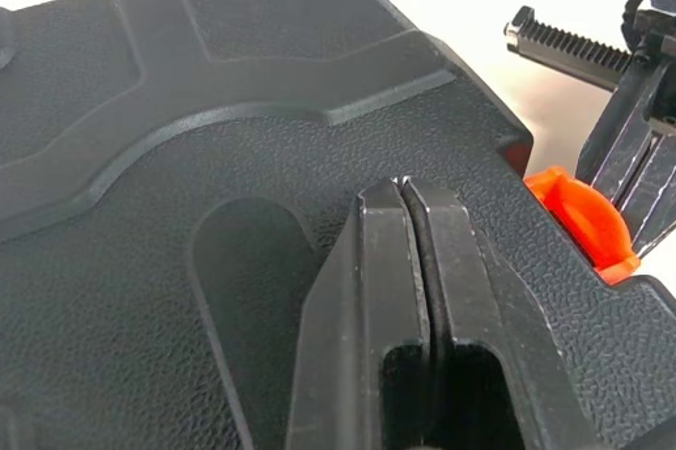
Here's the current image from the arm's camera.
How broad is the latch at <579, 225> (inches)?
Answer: roughly 0.4 in
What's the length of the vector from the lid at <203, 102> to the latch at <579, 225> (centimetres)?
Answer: roughly 9.1 cm
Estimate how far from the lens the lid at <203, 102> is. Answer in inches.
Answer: roughly 5.0 in
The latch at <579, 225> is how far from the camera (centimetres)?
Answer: roughly 10.7 cm
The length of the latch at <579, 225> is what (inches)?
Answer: roughly 1.1 in
